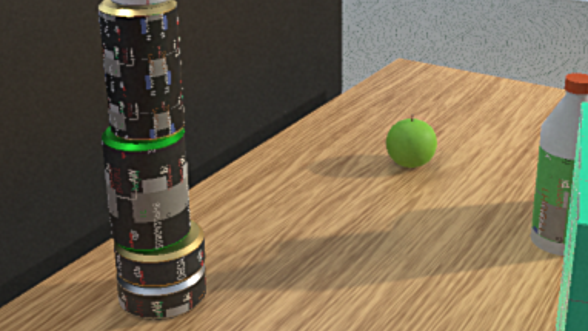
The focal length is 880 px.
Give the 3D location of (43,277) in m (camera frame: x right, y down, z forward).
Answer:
(-0.300, 0.134, 1.105)

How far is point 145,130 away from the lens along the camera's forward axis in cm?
78.4

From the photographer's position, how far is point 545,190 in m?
0.925

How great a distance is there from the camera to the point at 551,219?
0.931 metres

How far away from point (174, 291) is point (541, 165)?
401mm

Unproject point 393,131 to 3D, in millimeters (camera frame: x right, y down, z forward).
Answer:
(128, -43, 1123)

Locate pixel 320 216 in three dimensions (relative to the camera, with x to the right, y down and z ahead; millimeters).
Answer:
(32, 59, 1033)

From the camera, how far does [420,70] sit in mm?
1479

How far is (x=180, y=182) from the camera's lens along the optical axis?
82.6 cm

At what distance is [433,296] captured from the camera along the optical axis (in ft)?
2.894

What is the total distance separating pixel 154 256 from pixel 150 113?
0.461 ft

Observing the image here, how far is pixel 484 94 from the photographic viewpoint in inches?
54.01

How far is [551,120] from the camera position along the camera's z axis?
90.3 cm

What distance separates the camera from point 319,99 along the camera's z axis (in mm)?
1579
